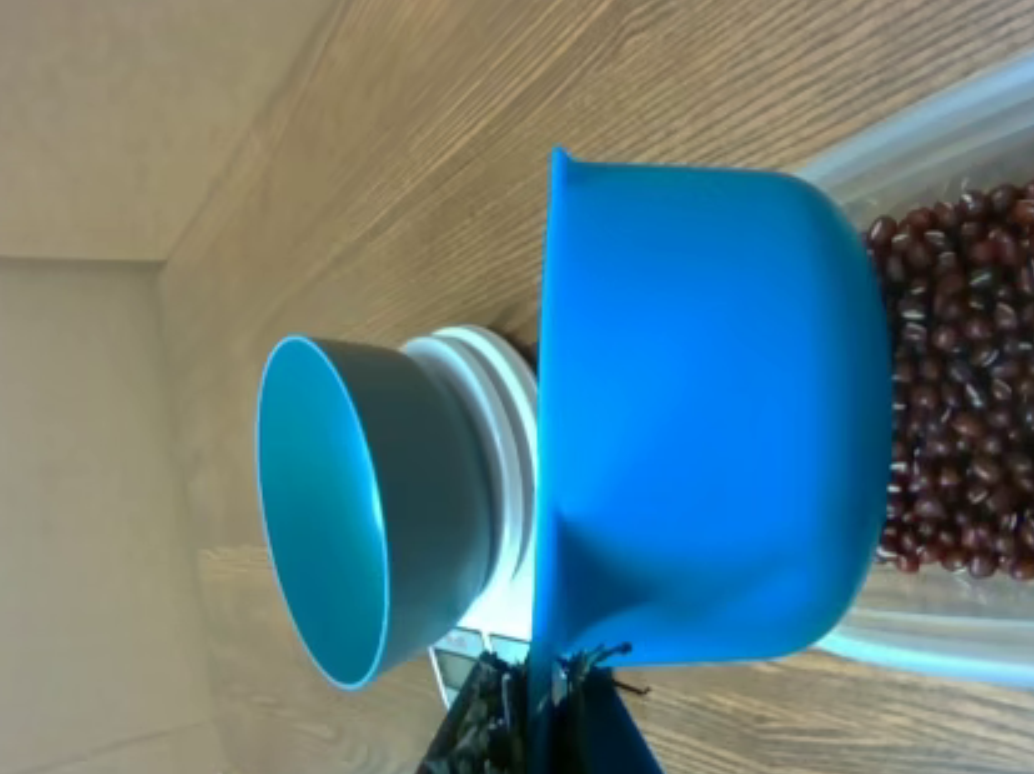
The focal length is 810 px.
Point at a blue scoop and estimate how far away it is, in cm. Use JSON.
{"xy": [713, 333], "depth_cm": 9.6}
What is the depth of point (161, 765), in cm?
102.8
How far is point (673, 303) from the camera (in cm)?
9.6
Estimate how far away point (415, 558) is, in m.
0.324
